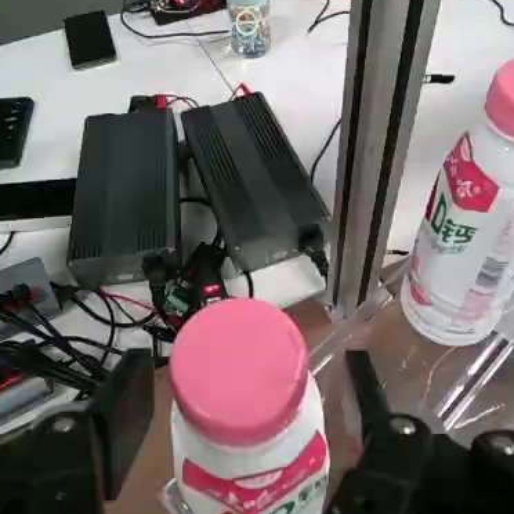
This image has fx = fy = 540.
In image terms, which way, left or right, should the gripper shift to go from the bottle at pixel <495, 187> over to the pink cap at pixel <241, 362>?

Left

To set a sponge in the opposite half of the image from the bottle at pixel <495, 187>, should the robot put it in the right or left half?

Left

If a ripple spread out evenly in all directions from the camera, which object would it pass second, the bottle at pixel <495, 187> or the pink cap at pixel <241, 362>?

The bottle

